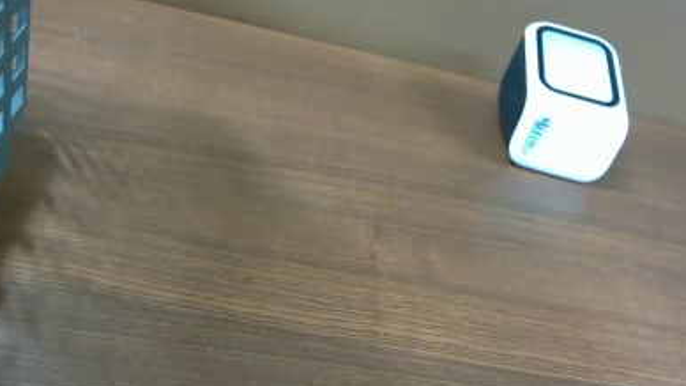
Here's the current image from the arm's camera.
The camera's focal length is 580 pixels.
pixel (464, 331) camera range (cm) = 33.3
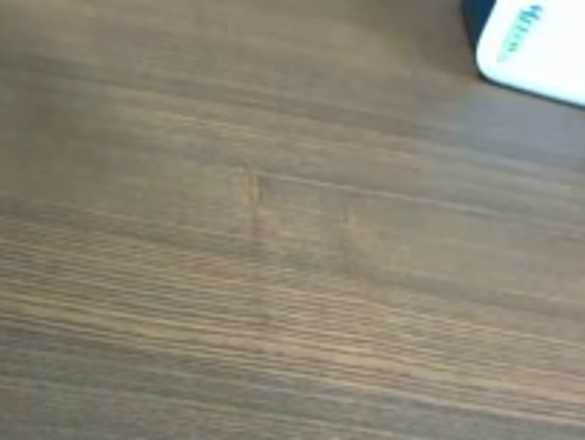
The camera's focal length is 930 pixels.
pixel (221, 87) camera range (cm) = 42.6
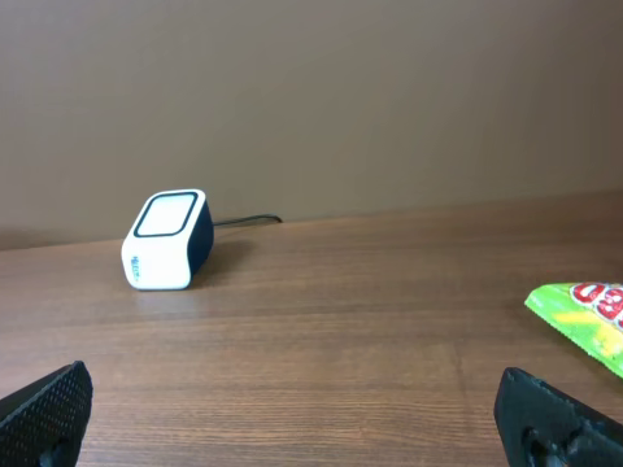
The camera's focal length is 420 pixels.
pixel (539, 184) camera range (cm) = 58.2
